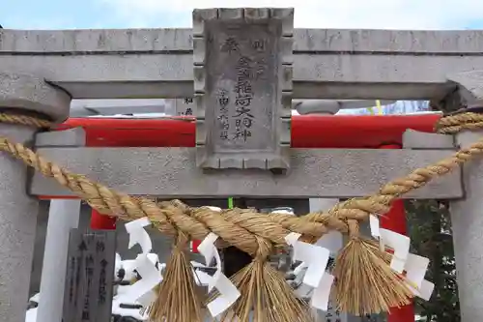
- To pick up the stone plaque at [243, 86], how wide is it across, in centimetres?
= 39
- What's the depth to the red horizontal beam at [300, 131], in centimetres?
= 327
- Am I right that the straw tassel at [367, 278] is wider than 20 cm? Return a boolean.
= True
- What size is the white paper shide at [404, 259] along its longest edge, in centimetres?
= 38
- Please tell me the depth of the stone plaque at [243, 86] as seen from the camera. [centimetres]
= 266
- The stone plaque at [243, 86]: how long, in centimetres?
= 65
